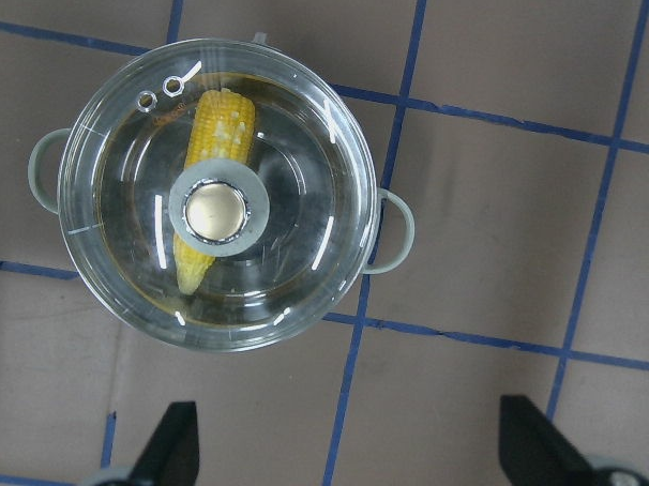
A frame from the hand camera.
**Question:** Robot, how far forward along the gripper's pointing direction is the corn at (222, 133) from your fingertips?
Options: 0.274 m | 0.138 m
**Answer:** 0.274 m

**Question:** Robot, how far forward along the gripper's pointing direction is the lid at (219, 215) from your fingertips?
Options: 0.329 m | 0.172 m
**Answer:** 0.172 m

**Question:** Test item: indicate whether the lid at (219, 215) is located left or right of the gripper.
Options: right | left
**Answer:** left

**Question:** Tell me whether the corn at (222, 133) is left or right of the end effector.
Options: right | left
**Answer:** left

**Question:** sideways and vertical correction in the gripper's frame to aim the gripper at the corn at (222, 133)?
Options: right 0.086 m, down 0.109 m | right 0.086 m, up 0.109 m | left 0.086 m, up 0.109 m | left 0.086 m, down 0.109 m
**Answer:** left 0.086 m, up 0.109 m

